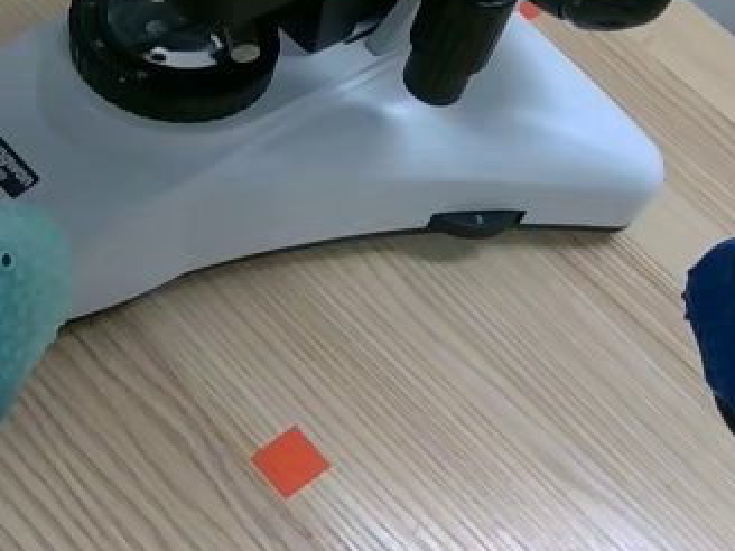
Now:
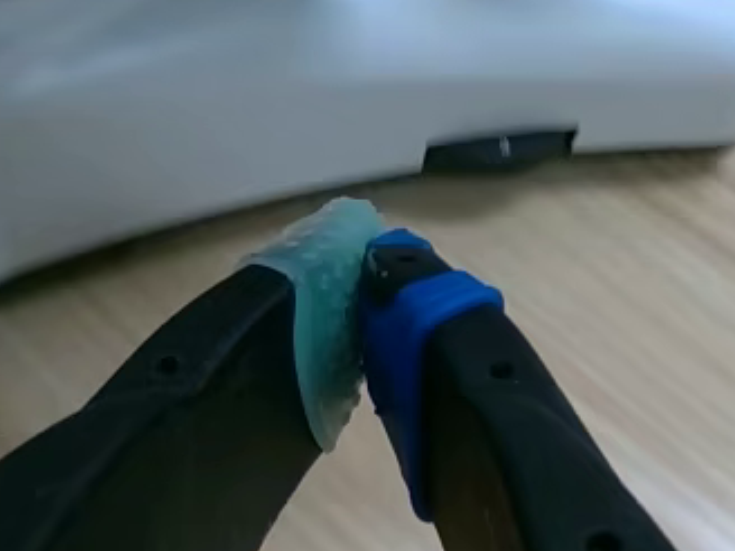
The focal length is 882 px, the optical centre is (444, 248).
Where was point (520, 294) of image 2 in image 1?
[476, 310]
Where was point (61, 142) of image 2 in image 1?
[236, 206]
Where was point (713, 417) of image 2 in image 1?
[586, 401]
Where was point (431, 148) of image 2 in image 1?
[434, 216]
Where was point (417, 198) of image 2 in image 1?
[420, 245]
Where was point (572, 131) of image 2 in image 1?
[522, 212]
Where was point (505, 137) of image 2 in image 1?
[479, 213]
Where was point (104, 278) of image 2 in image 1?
[225, 279]
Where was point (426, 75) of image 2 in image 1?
[439, 176]
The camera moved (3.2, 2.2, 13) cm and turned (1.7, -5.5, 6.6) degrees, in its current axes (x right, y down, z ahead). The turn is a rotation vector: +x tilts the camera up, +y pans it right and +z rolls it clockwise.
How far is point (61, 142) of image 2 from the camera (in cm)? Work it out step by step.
Match in image 1: (236, 206)
Lens distortion: small
Without the rotation = (236, 206) rotated by (-1.7, 5.5, -6.6) degrees = (322, 252)
Shift in x = 322 − 61 = 261 px
Pixels from centre = 322 − 444 = -122 px
Depth = (focal length × move right − pixels from centre × move ahead) ÷ shift = (882 × 3.2 − (-122) × 13) ÷ 261 = (2822.4 − (-1586)) ÷ 261 = 4408.4 ÷ 261 = 16.9 cm
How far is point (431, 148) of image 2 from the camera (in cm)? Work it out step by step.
Match in image 1: (434, 216)
Lens distortion: small
Without the rotation = (434, 216) rotated by (-1.7, 5.5, -6.6) degrees = (517, 239)
Shift in y = 239 − 148 = 91 px
Pixels from centre = 239 − 248 = -9 px
Depth = (focal length × move down − pixels from centre × move ahead) ÷ shift = (882 × 2.2 − (-9) × 13) ÷ 91 = (1940.4 − (-117)) ÷ 91 = 2057.4 ÷ 91 = 22.6 cm
